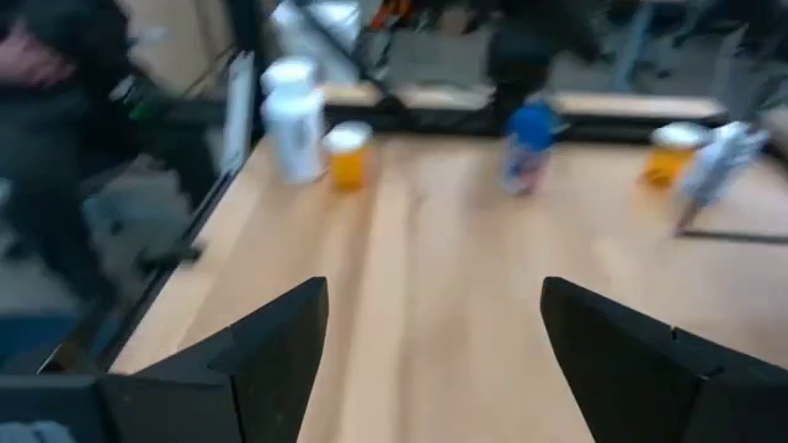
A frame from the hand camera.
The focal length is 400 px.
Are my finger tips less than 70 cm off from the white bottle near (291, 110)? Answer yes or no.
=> Yes.
